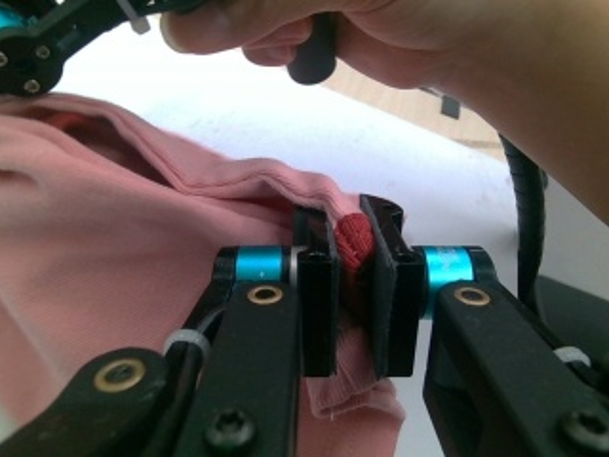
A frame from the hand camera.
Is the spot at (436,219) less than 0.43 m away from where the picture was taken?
yes

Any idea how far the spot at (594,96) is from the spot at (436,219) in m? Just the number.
0.154

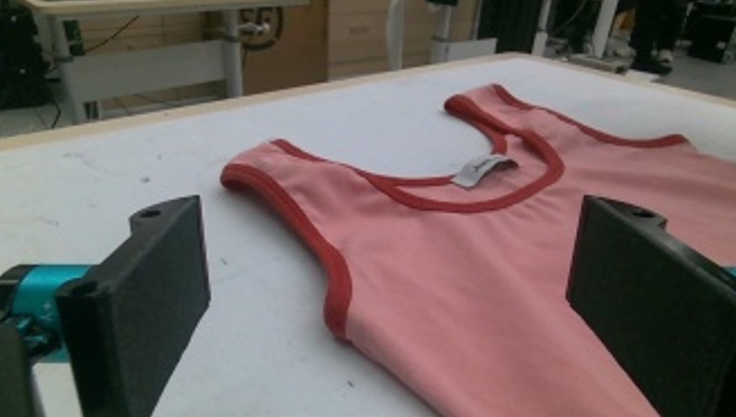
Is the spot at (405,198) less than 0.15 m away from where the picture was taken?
no

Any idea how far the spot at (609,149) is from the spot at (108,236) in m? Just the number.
0.346

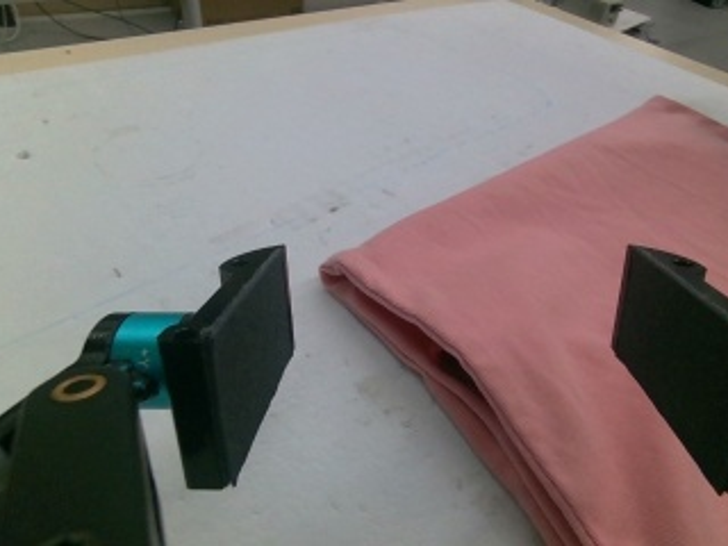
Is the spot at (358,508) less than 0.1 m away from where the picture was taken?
no

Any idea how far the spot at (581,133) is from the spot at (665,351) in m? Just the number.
0.295

